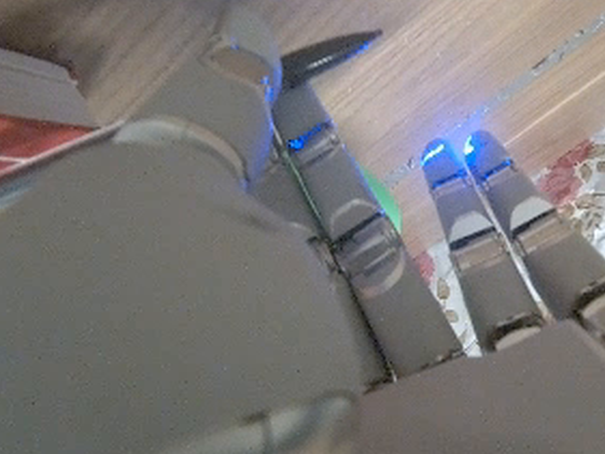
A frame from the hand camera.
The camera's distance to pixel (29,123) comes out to 0.141 metres.
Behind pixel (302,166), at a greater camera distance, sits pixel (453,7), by 0.086 metres.
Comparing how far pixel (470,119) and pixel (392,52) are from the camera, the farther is pixel (470,119).
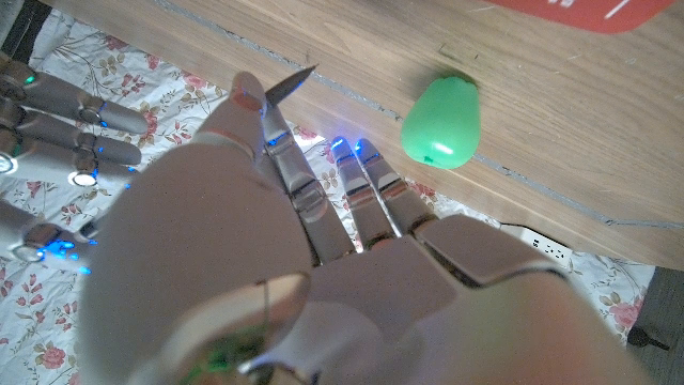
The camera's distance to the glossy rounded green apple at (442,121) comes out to 0.202 metres.
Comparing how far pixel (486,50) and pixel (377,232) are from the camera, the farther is pixel (486,50).
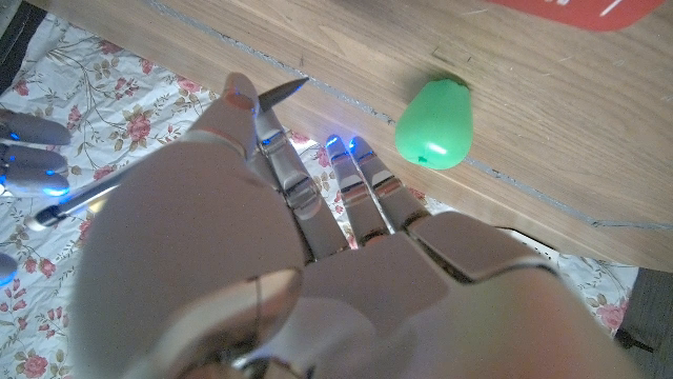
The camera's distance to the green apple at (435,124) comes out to 0.202 metres.
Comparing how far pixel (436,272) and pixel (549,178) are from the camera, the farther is pixel (549,178).
